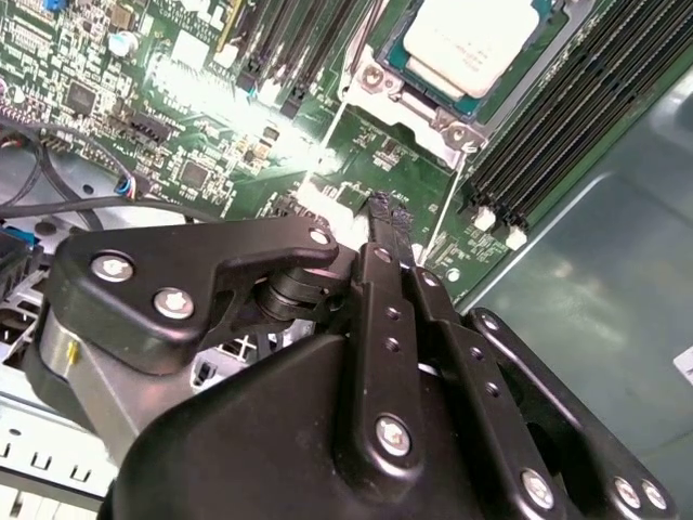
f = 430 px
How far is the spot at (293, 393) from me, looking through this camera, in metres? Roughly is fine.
0.07
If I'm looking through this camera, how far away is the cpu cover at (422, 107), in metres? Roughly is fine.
0.19
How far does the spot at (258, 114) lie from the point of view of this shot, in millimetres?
197
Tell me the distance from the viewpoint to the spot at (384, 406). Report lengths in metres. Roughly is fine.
0.07
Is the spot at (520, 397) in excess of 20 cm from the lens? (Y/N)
N.
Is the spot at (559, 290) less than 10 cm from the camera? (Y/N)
N.
